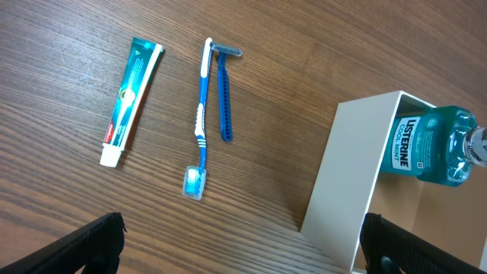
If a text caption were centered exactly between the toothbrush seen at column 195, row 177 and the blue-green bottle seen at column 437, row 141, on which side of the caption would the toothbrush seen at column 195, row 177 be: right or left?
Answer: left
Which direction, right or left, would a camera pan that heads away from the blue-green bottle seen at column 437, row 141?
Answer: left
